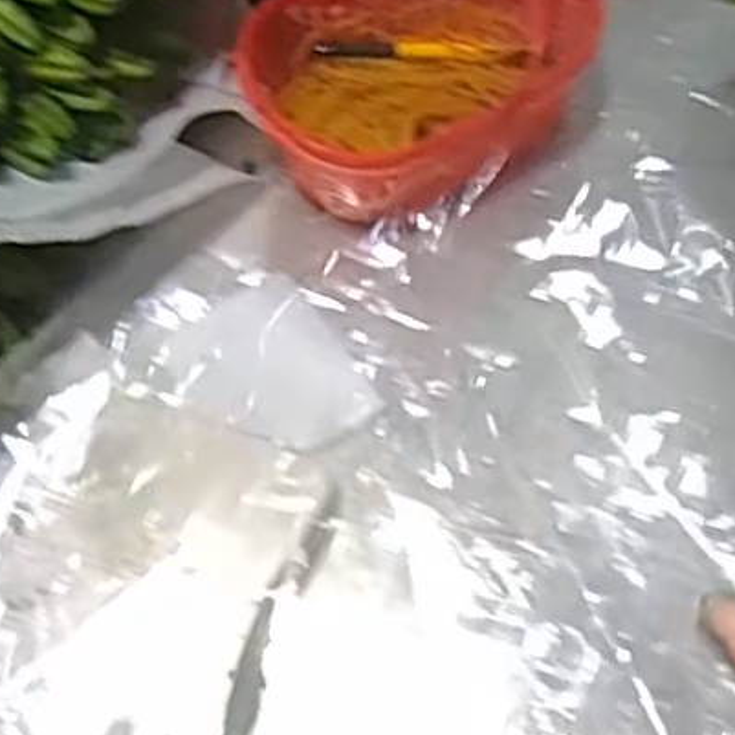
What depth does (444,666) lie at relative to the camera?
602 mm

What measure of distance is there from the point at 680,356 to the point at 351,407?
0.582ft

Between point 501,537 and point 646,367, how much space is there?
12.1 cm

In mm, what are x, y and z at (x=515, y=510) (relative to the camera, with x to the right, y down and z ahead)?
(76, 73, 631)

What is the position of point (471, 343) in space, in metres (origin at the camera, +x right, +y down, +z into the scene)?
(0.056, -0.013, 0.659)

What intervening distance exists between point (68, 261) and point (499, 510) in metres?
0.259

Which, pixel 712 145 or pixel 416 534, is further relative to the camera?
pixel 712 145

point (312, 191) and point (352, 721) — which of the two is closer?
point (352, 721)

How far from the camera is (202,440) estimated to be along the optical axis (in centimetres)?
64.0

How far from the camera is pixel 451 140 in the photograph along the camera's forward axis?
2.112 ft

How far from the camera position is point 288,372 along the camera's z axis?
646 mm

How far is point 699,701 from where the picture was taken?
1.925 ft

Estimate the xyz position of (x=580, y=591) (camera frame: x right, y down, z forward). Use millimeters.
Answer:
(105, 110, 612)

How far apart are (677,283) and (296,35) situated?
0.256m

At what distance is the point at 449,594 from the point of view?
2.009ft

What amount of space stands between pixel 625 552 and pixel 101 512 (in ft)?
0.879

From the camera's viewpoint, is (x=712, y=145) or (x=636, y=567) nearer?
(x=636, y=567)

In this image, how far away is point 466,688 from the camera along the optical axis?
0.600m

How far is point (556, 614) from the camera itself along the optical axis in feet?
1.992

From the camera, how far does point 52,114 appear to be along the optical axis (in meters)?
0.605

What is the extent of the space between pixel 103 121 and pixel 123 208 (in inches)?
2.17
